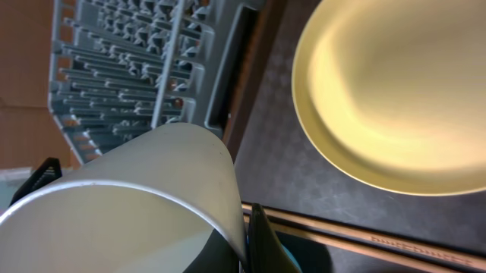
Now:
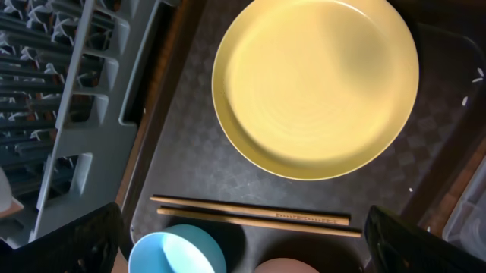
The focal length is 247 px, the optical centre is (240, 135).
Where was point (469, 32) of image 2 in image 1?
out of view
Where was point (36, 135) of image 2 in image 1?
hidden
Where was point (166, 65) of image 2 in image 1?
[249, 69]
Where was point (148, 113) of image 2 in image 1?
[232, 116]
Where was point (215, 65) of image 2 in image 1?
[296, 60]
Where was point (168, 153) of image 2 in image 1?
[250, 158]
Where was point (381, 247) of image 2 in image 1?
on the gripper
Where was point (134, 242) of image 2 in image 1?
hidden
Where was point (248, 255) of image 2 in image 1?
out of view
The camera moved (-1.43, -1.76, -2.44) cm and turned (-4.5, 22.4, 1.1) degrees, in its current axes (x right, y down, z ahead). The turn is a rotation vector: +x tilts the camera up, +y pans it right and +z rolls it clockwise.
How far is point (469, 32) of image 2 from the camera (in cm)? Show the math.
Same point in image 1: out of view, so can't triangulate
Depth by eye ≈ 20.1 cm
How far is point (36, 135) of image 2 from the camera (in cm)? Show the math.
Same point in image 1: hidden, so can't triangulate
Depth by eye ≈ 35.6 cm
